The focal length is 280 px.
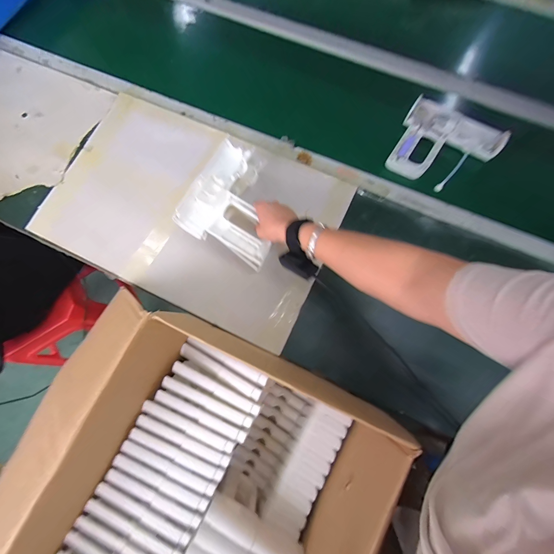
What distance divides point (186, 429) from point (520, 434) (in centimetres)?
54.7

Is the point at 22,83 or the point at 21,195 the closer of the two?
the point at 21,195

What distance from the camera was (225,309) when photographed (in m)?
0.566

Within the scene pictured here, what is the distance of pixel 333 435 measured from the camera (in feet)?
1.997

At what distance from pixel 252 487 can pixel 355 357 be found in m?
0.450

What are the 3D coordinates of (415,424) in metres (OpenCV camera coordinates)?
(0.251, 0.267, 0.502)

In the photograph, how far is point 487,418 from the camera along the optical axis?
0.233 metres

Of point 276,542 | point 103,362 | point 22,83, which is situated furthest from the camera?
point 22,83

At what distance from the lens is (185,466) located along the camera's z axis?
555 mm

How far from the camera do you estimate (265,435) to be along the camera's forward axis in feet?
2.410

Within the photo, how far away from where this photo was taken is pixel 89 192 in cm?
65.0

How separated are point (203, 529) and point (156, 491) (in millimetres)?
115

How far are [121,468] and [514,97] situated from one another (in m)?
1.186

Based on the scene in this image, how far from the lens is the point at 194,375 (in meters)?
0.588

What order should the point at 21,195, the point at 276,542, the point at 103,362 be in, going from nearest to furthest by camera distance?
the point at 103,362
the point at 276,542
the point at 21,195

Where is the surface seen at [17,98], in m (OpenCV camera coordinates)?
(-0.667, -0.459, 0.710)

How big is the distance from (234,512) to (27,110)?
1.063 m

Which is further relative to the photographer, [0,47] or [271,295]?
[0,47]

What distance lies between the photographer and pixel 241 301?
1.869 ft

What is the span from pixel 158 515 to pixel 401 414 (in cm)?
50.4

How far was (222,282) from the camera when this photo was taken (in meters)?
0.575

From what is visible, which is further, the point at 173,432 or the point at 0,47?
the point at 0,47

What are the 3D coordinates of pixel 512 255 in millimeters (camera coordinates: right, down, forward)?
(492, -45, 577)
